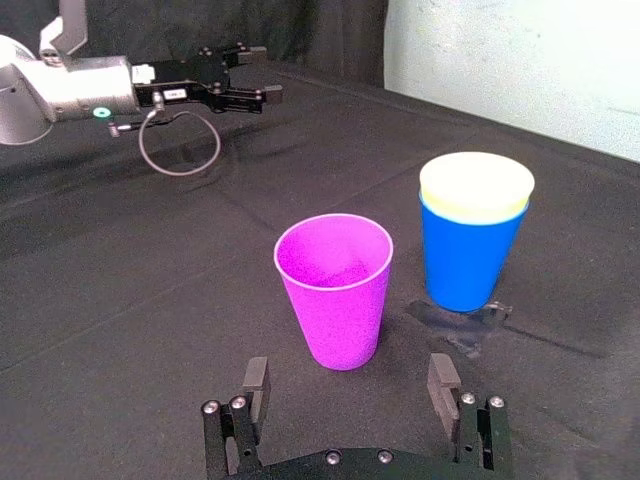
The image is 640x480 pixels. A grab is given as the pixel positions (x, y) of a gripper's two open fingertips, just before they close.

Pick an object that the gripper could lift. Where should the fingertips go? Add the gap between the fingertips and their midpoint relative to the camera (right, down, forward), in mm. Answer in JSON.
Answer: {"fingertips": [[401, 210], [541, 229]], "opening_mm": 85, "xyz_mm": [91, -17, 248]}

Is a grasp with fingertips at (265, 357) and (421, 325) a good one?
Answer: No

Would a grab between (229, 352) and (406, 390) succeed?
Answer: No

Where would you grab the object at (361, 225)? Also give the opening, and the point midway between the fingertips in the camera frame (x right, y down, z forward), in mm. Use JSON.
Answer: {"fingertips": [[264, 294], [409, 280]], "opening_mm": 85, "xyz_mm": [7, 24, 228]}

